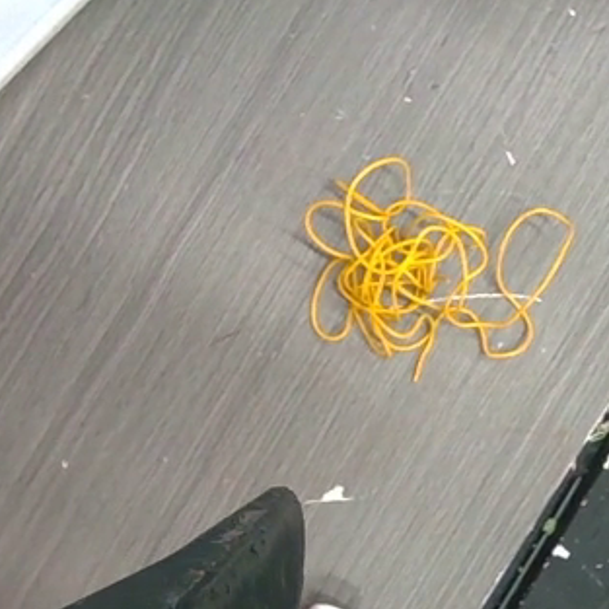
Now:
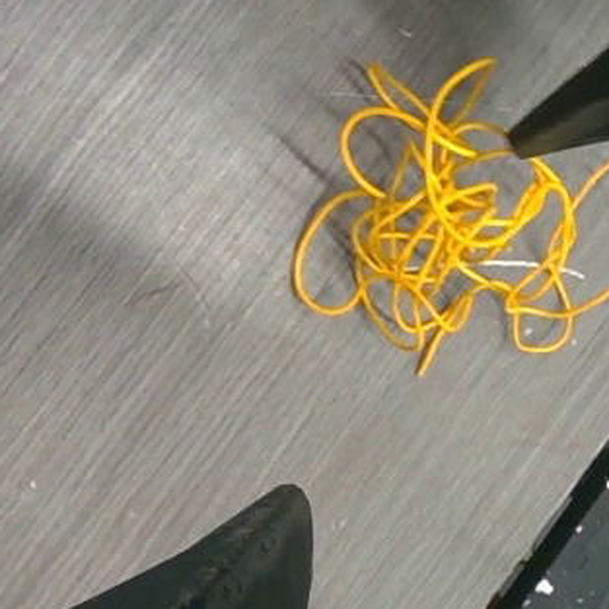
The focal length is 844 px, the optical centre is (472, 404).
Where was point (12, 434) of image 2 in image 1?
[151, 428]
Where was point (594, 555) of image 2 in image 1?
[604, 527]
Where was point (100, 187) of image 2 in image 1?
[187, 278]
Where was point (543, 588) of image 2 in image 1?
[560, 553]
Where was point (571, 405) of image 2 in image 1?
[552, 400]
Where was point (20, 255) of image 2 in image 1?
[148, 322]
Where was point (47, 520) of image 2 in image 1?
[175, 483]
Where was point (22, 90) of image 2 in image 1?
[142, 231]
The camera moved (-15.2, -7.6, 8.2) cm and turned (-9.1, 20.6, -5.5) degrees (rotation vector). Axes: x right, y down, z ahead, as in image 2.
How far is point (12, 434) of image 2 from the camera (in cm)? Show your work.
Same point in image 1: (151, 428)
Lens distortion: small
Corrected for the turn = (151, 428) rotated by (9.1, -20.6, 5.5) degrees = (-274, 224)
Shift in x = -274 - 12 = -286 px
Pixels from centre = -274 - 472 = -746 px
Depth = (focal length × move right - pixels from centre × move ahead) / shift = (844 × (-15.2) - (-746) × 8.2) / (-286) = (-12828.8 - (-6117.2)) / (-286) = -6711.6 / (-286) = 23.5 cm
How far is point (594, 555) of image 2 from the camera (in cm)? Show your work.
Same point in image 1: (604, 527)
Lens distortion: small
Corrected for the turn = (604, 527) rotated by (9.1, -20.6, 5.5) degrees = (291, 389)
Shift in x = 291 - 594 = -303 px
Pixels from centre = 291 - 472 = -181 px
Depth = (focal length × move right - pixels from centre × move ahead) / shift = (844 × (-15.2) - (-181) × 8.2) / (-303) = (-12828.8 - (-1484.2)) / (-303) = -11344.6 / (-303) = 37.4 cm
